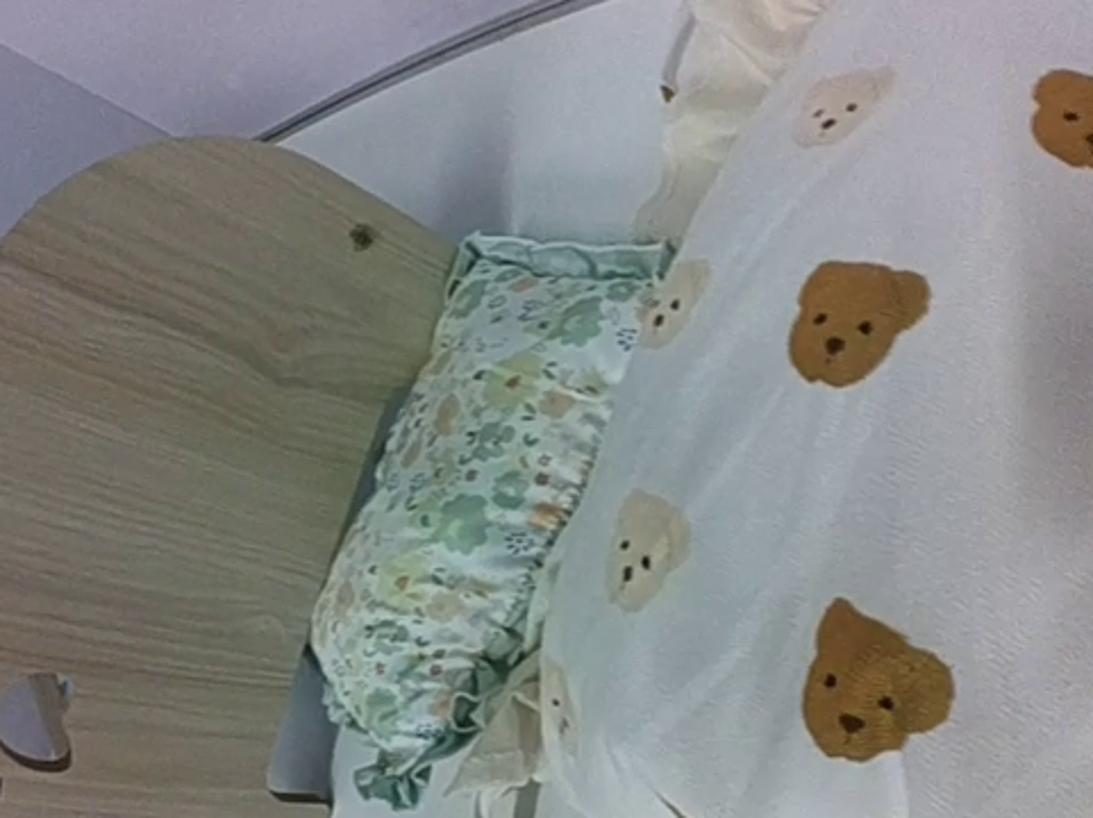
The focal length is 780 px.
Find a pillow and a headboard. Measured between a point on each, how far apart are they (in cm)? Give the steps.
Pillow: at (487, 460), depth ≈ 31.5 cm
Headboard: at (185, 341), depth ≈ 31.6 cm
Difference in the image plane ≈ 14.4 cm
Depth difference = 31.6 - 31.5 = 0.1 cm
Total distance = √(difference in the image plane² + depth difference²) = √(14.4² + 0.1²) = 14.4 cm
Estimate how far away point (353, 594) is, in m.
0.344
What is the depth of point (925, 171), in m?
0.161
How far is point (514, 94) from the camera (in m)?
0.480
